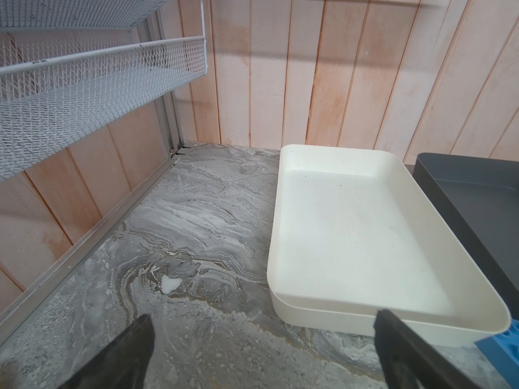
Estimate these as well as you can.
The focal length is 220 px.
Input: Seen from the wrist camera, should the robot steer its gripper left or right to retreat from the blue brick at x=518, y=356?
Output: Left
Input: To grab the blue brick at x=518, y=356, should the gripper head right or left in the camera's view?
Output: Right
